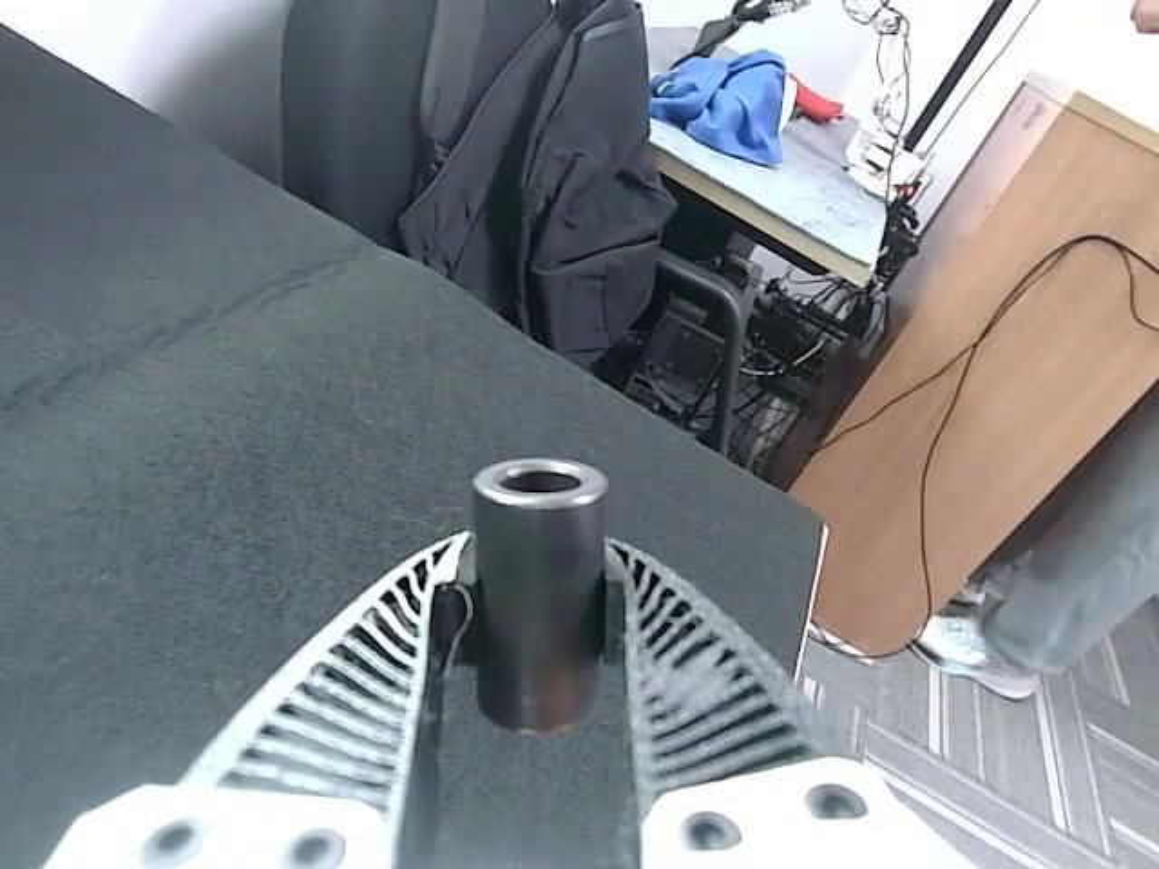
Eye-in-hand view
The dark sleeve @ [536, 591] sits 5 inches from the camera.
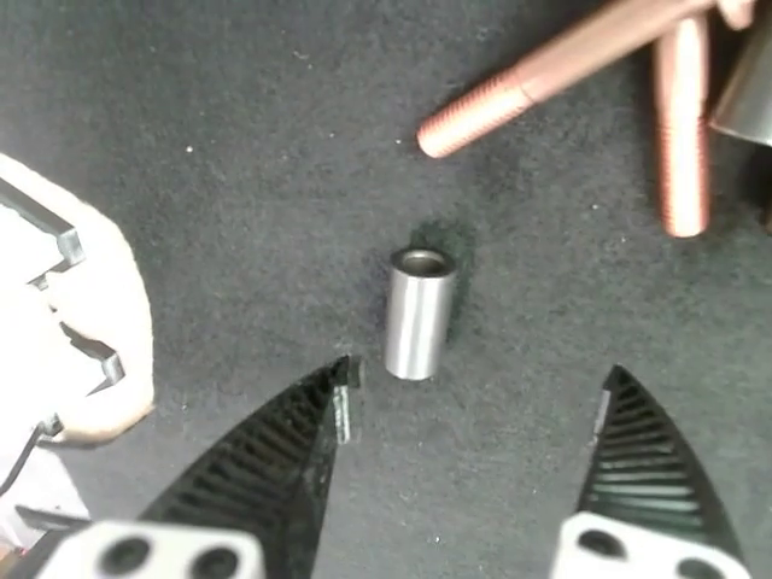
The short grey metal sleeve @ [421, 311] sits 6 inches from the camera.
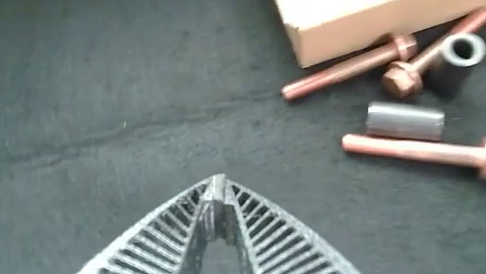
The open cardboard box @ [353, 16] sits 8 inches from the camera.
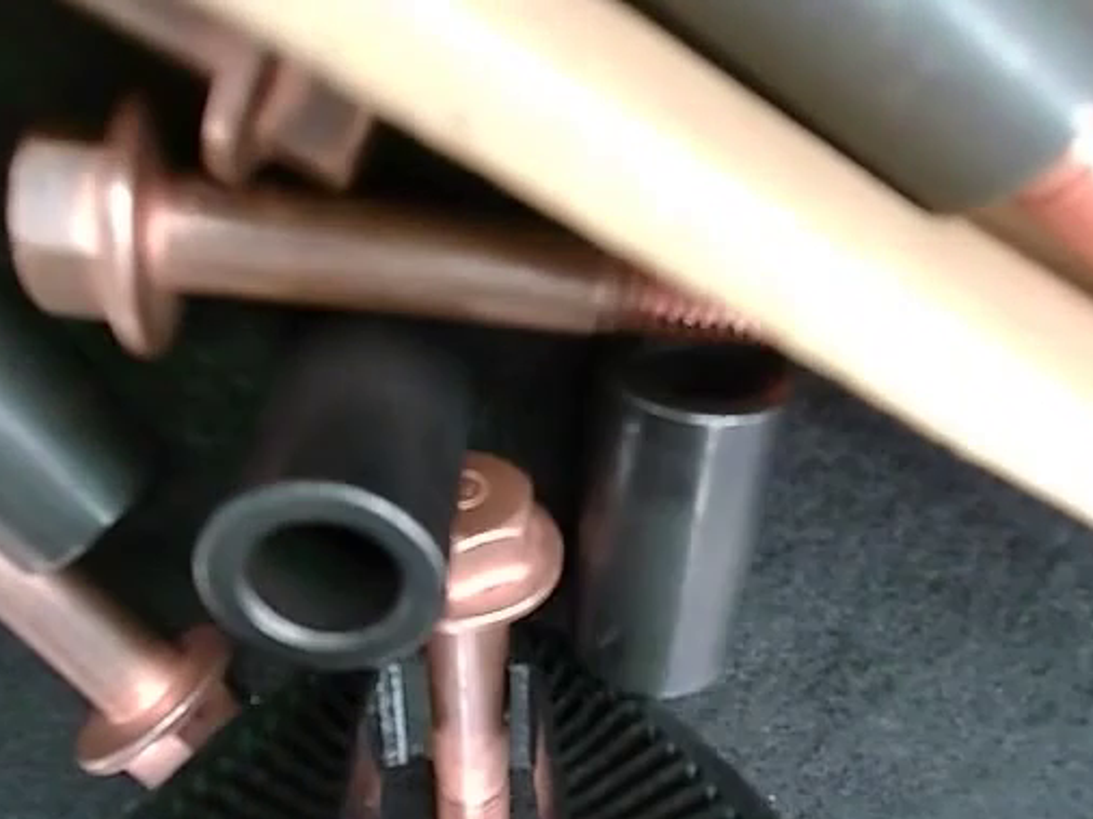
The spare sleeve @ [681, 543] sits 4 inches from the camera.
